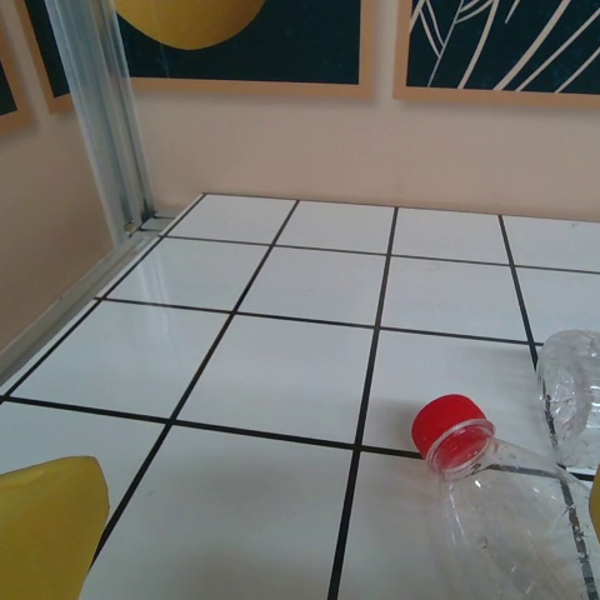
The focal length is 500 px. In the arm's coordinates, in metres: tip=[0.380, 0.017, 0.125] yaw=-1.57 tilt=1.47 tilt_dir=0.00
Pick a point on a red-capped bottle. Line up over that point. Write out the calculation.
Red-capped bottle: pixel (500, 506)
Going straight down, the gripper lands: below the image
Gap right in the image ~ 0.071 m
Gap up in the image ~ 0.076 m
Image right, in the arm's axes = (cos(yaw), sin(yaw)) = (cos(-1.57), sin(-1.57)) = (0.001, -1.000)
Image up, in the arm's axes = (-sin(yaw), cos(yaw)) = (1.000, 0.001)
Move = gap right * image right + gap up * image up = 0.071 * (0.001, -1.000) + 0.076 * (1.000, 0.001) = (0.076, -0.071) m
Target = tip + move = (0.380, 0.017) + (0.076, -0.071) = (0.456, -0.054) m
Distance to move = sqrt(0.076**2 + (-0.071)**2) = 0.104 m
Lined up before moving (within 0.02 m)? 0.104 >= 0.02, so no
